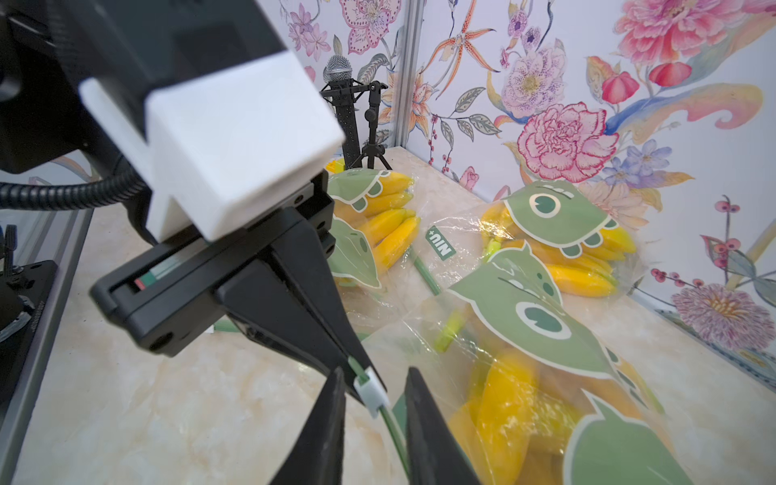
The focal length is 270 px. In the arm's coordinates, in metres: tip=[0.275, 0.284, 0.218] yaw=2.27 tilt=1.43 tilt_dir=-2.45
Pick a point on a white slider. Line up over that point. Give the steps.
White slider: at (369, 392)
Going straight down, the gripper lands at: (377, 409)
Gap right in the image ≈ -0.003 m
Gap up in the image ≈ 0.004 m
Image right, in the arm's axes = (cos(yaw), sin(yaw)) = (cos(2.27), sin(2.27)) = (-0.644, 0.765)
Image up, in the arm's axes = (-sin(yaw), cos(yaw)) = (-0.765, -0.644)
Move = gap right × image right + gap up × image up = -0.003 × (-0.644, 0.765) + 0.004 × (-0.765, -0.644) = (-0.001, -0.005) m
New position = tip + move = (0.275, 0.284) + (-0.001, -0.005) = (0.274, 0.279) m
Length of the move = √((-0.001)² + (-0.005)²) = 0.005 m
Lined up before the move (within 0.02 m)? 0.005 < 0.02, so yes
